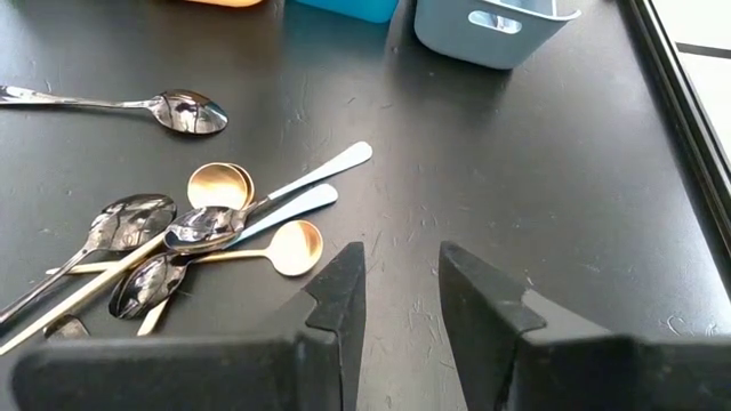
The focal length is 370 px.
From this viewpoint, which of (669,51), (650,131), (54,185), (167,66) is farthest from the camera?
(669,51)

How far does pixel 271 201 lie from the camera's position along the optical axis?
28.4cm

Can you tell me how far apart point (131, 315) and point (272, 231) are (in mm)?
102

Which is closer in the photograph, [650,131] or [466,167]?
[466,167]

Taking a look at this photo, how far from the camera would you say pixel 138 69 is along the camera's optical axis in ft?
1.015

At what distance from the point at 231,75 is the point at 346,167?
13.2 centimetres

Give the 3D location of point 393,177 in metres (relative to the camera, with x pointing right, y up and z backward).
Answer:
(0.023, 0.024, -0.311)

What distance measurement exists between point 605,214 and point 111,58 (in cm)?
45.3

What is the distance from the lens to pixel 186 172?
0.281m

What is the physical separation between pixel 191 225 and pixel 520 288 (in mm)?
220

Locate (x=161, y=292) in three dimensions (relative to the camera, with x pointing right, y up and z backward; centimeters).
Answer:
(-13.0, -5.5, -23.5)

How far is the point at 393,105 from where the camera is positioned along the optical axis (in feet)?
1.123

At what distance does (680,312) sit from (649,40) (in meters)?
0.330

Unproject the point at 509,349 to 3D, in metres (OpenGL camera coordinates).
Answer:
(0.025, -0.025, -0.064)

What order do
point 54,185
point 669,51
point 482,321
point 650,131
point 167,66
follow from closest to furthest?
point 482,321 < point 54,185 < point 167,66 < point 650,131 < point 669,51

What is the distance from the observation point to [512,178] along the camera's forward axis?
33.3 centimetres

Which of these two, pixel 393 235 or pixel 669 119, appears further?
pixel 669 119

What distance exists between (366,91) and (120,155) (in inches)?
8.17

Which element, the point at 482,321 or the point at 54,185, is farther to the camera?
the point at 54,185

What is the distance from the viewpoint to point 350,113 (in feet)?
1.081

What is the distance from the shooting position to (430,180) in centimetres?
31.7

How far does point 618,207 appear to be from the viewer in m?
0.342

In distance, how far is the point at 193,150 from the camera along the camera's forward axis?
0.289m
